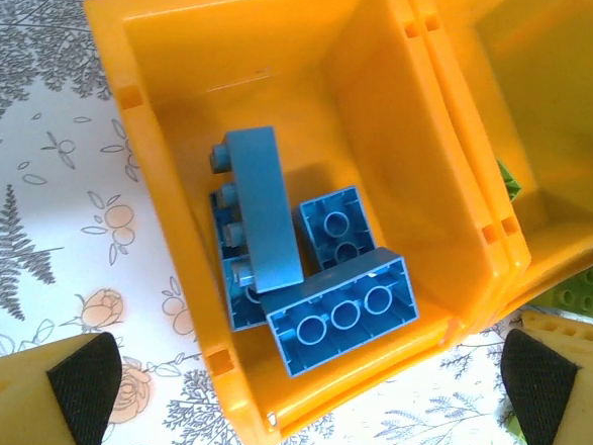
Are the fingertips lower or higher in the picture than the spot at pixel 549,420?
Higher.

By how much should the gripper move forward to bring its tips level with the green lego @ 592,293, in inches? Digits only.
5.0

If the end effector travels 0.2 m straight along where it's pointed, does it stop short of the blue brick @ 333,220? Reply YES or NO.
NO.

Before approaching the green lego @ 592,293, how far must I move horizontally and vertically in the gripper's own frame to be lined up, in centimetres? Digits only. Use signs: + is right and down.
(17.9, 8.4)

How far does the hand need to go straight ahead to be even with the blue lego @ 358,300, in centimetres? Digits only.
6.7

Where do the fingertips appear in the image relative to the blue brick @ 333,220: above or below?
Below.

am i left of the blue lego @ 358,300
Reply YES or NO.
YES.

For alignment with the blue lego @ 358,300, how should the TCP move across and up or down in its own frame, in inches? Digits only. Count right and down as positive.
(0.9, 1.6)

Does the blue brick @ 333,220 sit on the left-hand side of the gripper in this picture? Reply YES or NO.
NO.

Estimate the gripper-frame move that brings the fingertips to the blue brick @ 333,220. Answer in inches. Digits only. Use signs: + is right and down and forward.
(0.5, 0.8, 4.1)

